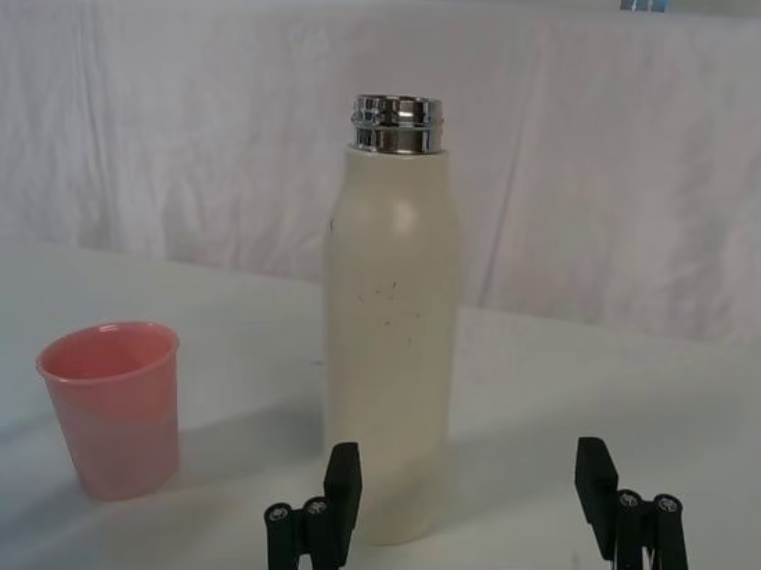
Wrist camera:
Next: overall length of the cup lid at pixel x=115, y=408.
10cm
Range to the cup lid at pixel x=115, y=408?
28cm
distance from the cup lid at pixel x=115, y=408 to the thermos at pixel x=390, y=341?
16cm
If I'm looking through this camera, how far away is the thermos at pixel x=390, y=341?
25cm
